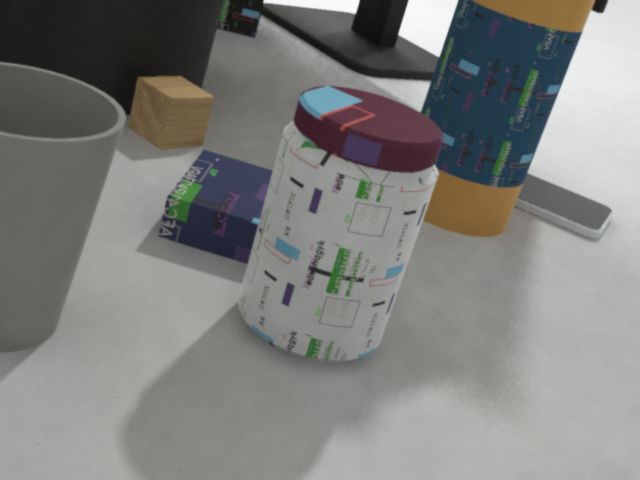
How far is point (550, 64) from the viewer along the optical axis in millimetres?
631

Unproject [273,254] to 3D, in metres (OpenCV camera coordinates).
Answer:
(-0.023, 0.007, 0.459)

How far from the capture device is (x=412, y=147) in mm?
430

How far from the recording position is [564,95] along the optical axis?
1173 mm

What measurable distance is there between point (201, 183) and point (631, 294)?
1.029 ft

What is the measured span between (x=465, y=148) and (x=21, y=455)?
15.37 inches

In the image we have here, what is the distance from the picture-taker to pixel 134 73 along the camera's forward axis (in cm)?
69.6

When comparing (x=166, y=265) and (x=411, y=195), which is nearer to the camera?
(x=411, y=195)

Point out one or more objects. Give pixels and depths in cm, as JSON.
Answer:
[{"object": "monitor", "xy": [364, 37], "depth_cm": 111.5}, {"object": "box", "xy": [217, 206], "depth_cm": 54.4}]

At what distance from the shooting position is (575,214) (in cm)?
75.9

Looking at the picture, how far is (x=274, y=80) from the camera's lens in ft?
2.937

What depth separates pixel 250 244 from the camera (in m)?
0.544

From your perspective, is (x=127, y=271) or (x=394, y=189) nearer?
(x=394, y=189)

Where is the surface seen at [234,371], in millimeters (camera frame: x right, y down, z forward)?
(-41, 62, 450)

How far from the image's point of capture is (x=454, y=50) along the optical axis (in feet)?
2.124

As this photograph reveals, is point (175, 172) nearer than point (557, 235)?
Yes

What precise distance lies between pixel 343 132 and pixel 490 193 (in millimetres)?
267

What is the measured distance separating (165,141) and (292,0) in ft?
2.059
